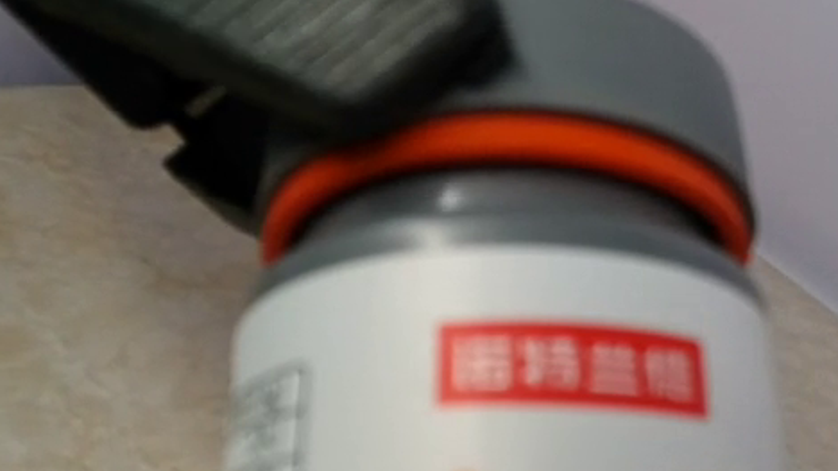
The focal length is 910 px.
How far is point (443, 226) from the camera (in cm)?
6.6
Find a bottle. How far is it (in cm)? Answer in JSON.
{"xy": [505, 459], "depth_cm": 5.8}
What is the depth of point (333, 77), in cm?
7.1
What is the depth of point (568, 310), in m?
0.06
